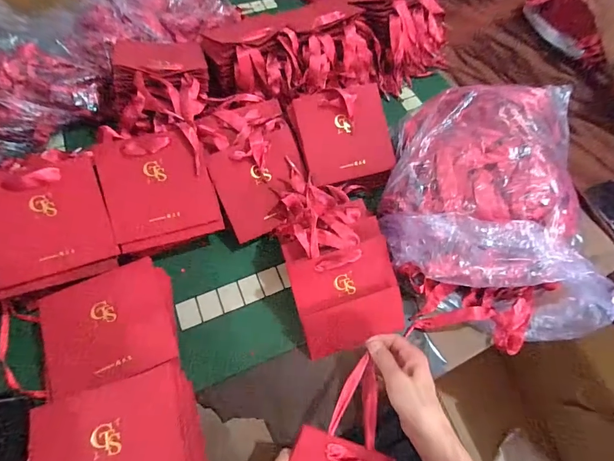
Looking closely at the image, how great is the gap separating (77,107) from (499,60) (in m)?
0.849

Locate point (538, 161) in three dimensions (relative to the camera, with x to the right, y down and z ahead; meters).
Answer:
(0.308, -0.093, 0.454)

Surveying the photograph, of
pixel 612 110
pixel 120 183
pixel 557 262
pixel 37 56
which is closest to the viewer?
pixel 557 262

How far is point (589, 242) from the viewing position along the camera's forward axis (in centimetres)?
54.7

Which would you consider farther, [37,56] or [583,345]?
[583,345]

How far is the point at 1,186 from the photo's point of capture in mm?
421

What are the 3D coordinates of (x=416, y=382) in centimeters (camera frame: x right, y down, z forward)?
(12.0, 16.7, 37.6)

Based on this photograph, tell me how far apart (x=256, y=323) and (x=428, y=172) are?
319 mm

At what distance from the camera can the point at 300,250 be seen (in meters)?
0.452

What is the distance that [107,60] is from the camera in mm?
606

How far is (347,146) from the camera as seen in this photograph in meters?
0.541

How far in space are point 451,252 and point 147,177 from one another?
41.8 cm

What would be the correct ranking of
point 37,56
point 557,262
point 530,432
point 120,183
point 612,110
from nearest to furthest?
1. point 557,262
2. point 120,183
3. point 37,56
4. point 612,110
5. point 530,432

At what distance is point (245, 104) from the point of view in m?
0.556

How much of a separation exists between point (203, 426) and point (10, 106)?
0.567 metres

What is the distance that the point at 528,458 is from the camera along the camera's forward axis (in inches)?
31.38

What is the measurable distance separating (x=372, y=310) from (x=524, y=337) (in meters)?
0.212

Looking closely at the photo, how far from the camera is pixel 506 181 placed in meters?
0.441

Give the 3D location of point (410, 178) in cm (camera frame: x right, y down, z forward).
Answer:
(14.5, -7.4, 48.0)

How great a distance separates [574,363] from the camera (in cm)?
73.6

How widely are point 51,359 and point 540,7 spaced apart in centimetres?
115.0

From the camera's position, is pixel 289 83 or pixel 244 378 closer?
pixel 244 378

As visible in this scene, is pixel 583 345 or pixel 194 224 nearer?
pixel 194 224
